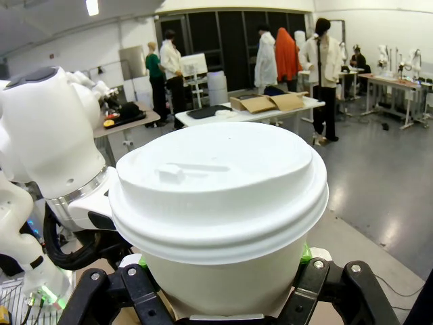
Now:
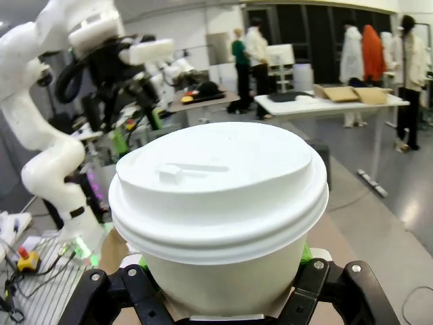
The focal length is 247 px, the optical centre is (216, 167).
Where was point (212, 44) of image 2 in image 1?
[126, 59]
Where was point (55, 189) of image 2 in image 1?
[12, 242]
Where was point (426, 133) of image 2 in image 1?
[344, 124]
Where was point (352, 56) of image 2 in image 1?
[266, 61]
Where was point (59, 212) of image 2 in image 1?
[20, 264]
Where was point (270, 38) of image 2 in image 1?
[184, 48]
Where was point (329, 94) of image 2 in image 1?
[246, 106]
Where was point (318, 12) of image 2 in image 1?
[231, 18]
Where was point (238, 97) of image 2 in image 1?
[158, 116]
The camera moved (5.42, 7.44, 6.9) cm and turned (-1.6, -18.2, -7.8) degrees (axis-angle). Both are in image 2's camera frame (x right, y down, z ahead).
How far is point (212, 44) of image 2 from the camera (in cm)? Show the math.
Match in image 1: (126, 59)
Lens distortion: too large to triangulate
Depth by eye ≈ 565.4 cm
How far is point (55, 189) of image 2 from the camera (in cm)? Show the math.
Match in image 1: (12, 242)
Lens distortion: too large to triangulate
Depth by eye ≈ 64.4 cm
